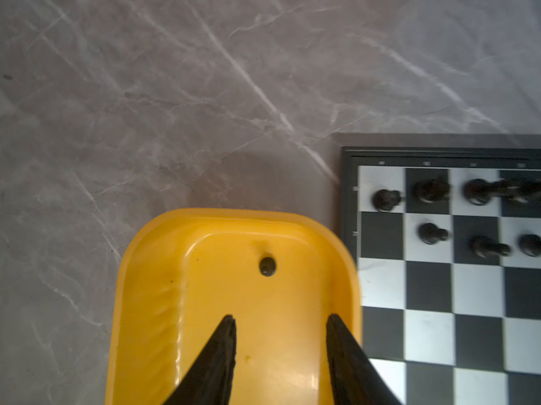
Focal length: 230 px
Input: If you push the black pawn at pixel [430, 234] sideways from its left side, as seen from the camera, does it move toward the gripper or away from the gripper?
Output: away from the gripper
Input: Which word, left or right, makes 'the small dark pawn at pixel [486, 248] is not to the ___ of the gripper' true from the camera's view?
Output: left
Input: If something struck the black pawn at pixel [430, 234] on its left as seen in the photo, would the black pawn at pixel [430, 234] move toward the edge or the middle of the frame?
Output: the edge
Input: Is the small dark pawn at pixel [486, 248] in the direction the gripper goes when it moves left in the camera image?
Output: no
